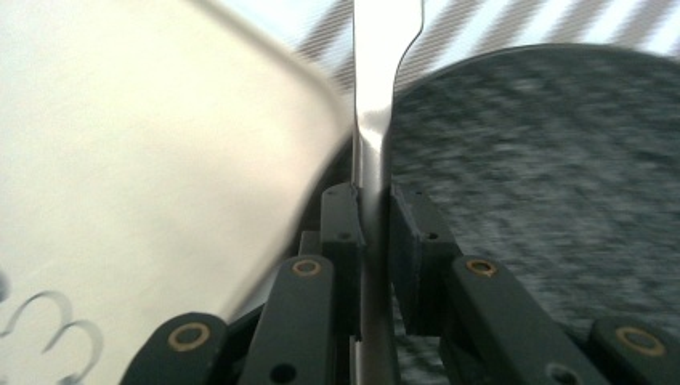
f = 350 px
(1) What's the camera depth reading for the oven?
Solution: No oven visible.
(2) I'd like to know which is nearer the camera: point (497, 55) or point (207, 53).
Solution: Point (497, 55).
(3) Does the flat silver utensil handle appear closer to the camera than point (462, 347) in this picture? True or false?
Solution: False.
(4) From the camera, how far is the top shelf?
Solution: Not in the image.
